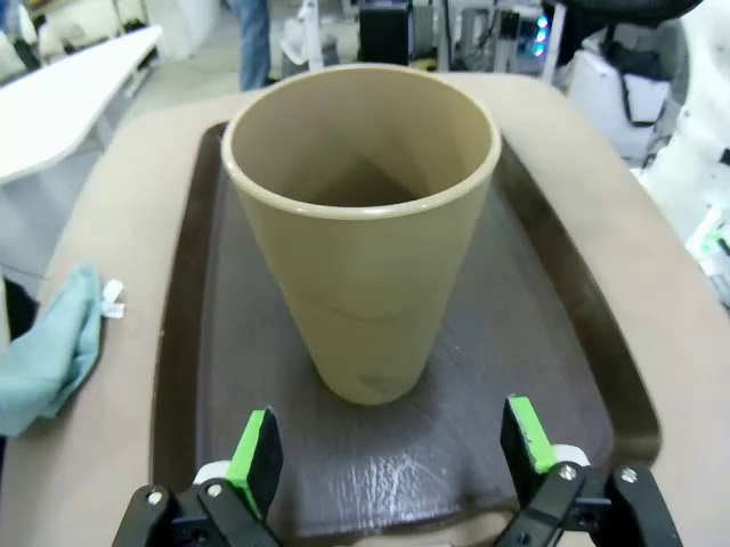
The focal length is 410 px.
The point at (459, 173) is at a depth of 152 millimetres.
The tan tumbler at pixel (358, 274) sits 117 millimetres from the camera.
The tray at pixel (228, 375) lies at roughly 249 millimetres from the camera.
The scene depth at the point at (622, 414) is 211 millimetres.
The real-world distance between the tan tumbler at pixel (358, 274) and the tray at pixel (228, 375) is approximately 169 millimetres.
The camera sees the point at (330, 234) at a depth of 103 millimetres.
Subtracting the depth of the point at (177, 255) from that of the point at (207, 155) gives 95 millimetres.
